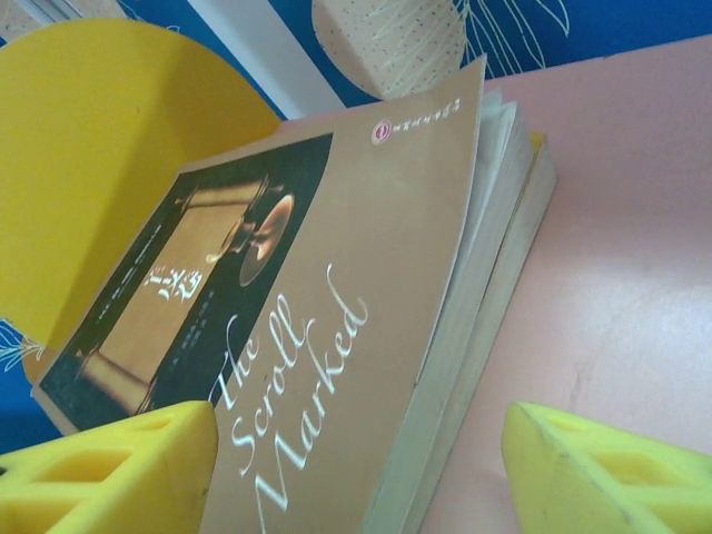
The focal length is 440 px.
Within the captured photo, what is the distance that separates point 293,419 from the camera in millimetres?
113

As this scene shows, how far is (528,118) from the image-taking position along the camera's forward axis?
17.0 cm

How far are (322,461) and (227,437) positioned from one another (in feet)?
0.12

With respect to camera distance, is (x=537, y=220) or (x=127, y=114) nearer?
(x=537, y=220)

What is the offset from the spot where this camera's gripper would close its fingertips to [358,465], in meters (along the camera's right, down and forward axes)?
(0.000, 0.011, 0.003)

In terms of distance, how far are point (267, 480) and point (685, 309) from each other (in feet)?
0.35

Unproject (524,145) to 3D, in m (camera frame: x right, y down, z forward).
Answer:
(0.050, -0.036, 0.128)

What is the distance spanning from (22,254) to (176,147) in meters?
0.10

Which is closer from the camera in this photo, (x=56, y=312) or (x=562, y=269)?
(x=562, y=269)

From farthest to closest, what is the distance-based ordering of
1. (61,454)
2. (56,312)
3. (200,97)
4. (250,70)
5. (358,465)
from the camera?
(250,70), (200,97), (56,312), (358,465), (61,454)

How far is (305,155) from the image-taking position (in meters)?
0.17

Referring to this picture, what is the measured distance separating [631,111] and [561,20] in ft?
0.86

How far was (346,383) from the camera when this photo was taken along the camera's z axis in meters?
0.11

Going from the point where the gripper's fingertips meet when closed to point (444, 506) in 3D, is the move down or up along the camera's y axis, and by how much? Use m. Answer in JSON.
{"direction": "down", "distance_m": 0.025}

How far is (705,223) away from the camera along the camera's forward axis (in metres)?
0.11

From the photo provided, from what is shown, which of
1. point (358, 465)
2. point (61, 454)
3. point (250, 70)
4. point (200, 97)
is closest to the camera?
point (61, 454)

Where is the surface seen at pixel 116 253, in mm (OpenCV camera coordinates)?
(-133, -8, 243)

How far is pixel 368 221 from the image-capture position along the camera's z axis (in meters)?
0.13

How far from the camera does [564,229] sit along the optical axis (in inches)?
5.25

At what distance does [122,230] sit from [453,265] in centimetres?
20.6

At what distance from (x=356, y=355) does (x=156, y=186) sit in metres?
0.20

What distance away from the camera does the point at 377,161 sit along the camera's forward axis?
0.14 m

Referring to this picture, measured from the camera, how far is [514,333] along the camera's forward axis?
12.4cm

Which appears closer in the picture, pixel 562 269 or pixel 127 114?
pixel 562 269

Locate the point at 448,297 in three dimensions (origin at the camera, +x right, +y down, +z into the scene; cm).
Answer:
(2.3, 0.7, 10.7)

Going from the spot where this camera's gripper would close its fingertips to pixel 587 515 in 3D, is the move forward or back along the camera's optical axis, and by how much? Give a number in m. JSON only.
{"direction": "back", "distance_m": 0.033}

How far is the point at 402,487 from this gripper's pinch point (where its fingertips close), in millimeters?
21
